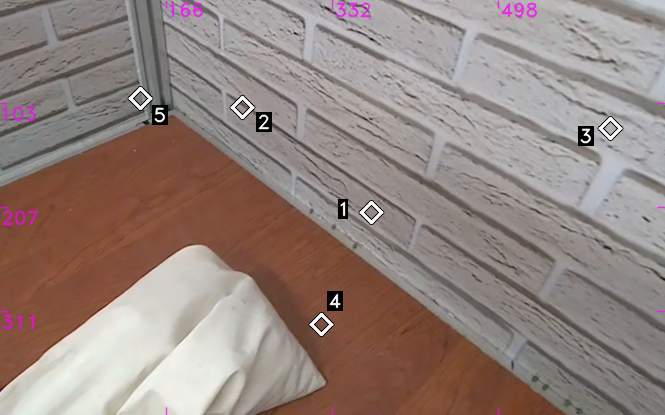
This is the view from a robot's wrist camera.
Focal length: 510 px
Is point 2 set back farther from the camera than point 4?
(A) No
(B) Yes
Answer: (B) Yes
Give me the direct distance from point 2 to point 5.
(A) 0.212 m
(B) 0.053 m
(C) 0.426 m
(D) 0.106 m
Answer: (A) 0.212 m
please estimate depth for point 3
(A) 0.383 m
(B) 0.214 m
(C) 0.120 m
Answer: (A) 0.383 m
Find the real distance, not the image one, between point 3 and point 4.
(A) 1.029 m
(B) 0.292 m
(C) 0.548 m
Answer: (B) 0.292 m
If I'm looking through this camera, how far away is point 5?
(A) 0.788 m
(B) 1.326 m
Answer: (A) 0.788 m
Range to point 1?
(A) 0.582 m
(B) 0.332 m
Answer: (A) 0.582 m
